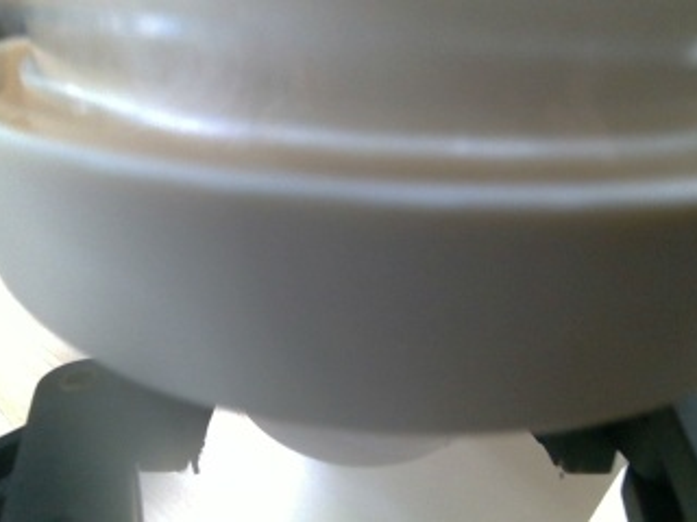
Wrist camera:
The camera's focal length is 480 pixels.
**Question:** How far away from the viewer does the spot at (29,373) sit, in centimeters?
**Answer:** Approximately 24.9 cm.

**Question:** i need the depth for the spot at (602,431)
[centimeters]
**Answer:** Its depth is about 7.6 cm.

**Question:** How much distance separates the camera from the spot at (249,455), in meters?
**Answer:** Somewhere near 0.214 m.

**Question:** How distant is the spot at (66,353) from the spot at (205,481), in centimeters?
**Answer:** Around 12.6 cm, point to point.

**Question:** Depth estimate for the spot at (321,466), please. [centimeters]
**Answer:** Close to 20.6 cm.

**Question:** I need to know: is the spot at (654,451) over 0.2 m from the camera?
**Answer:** nope

